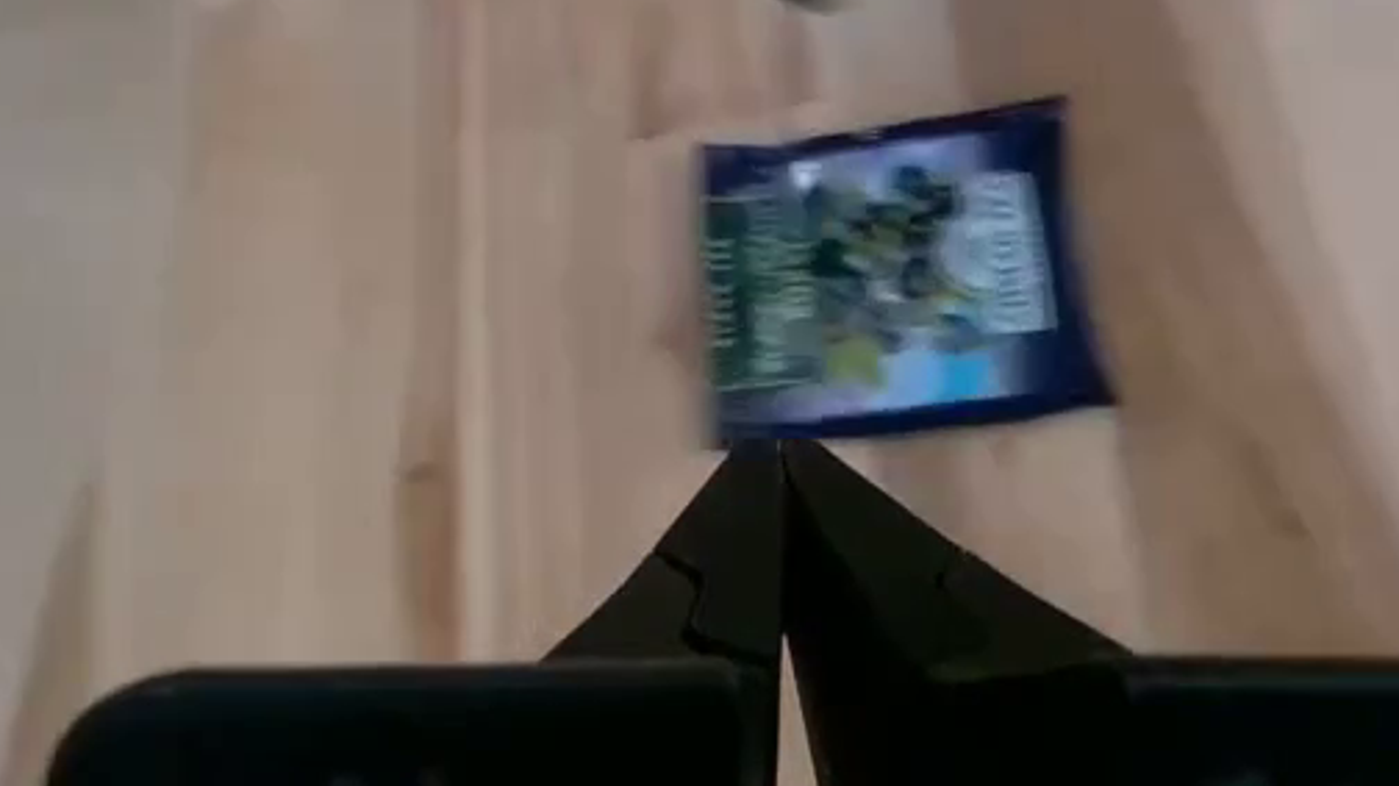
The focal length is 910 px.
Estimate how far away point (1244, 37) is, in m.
0.175
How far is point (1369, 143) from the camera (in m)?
0.163
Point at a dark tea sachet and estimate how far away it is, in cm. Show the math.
Position in the image: (895, 298)
Edges: (710, 303), (1067, 255)
Span in pixels = sqrt((1067 - 710)^2 + (303 - 255)^2) = 360 px
Actual span: about 7.0 cm
Depth = focal length * actual span / span in pixels = 910 * 7.0 / 360 = 17.7 cm
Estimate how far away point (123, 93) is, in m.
0.257
